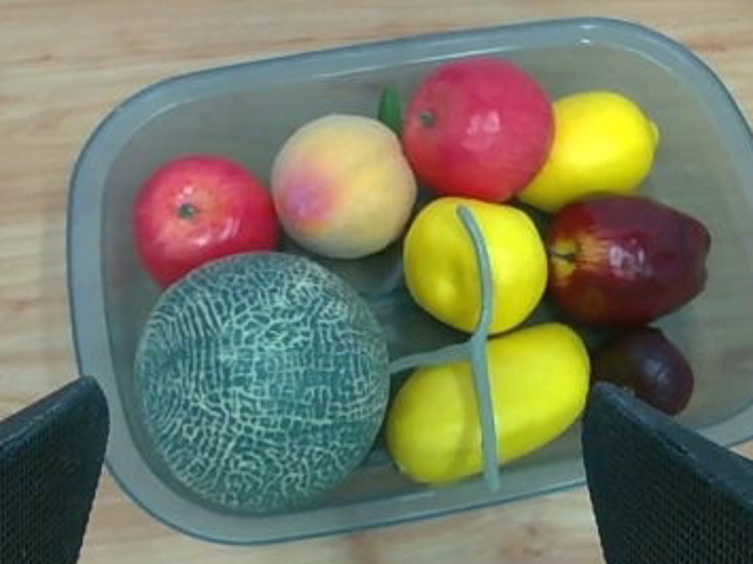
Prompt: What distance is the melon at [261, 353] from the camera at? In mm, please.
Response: The range from the camera to the melon at [261, 353] is 340 mm.

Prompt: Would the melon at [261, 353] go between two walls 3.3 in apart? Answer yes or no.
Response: No

